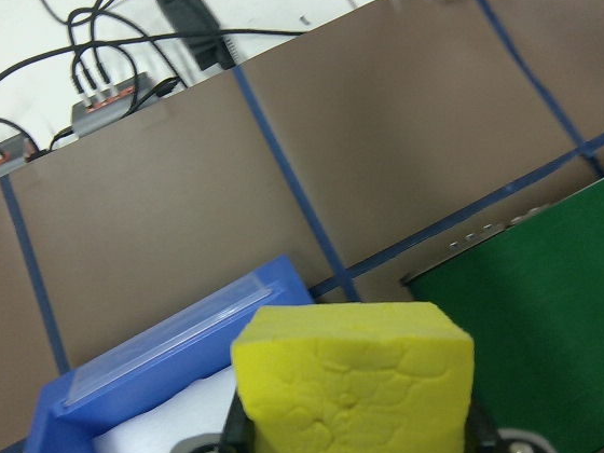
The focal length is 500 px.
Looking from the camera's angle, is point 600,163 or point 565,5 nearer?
point 600,163

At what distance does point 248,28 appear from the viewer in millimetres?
564

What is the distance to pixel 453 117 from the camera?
46.0 centimetres

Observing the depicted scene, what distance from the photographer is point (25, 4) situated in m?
0.598

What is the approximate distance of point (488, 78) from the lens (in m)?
0.470

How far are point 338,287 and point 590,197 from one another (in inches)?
8.03

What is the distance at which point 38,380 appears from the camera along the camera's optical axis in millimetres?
421

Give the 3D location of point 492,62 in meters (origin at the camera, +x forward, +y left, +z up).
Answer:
(0.475, -0.183, 0.158)

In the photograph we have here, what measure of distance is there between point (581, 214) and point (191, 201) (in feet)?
1.050

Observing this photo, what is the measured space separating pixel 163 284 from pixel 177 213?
0.066 m

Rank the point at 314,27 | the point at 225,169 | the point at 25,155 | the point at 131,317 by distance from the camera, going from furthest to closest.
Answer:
the point at 314,27 > the point at 25,155 > the point at 225,169 > the point at 131,317

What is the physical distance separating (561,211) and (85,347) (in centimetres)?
39.4

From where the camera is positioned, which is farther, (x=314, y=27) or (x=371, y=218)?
(x=314, y=27)

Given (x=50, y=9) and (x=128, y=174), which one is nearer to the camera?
(x=128, y=174)

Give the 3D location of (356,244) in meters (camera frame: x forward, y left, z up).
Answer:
(0.432, -0.047, -0.015)

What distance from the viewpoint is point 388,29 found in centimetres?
49.6

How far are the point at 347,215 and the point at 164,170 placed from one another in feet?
0.579

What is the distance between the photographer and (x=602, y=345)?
12.95 inches

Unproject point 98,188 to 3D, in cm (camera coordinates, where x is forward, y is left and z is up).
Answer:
(47.0, 19.0, 3.6)

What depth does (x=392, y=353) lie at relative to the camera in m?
0.122

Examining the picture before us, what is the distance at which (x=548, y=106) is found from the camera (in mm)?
455

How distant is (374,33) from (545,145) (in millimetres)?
195

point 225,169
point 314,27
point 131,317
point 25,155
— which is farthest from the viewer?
point 314,27
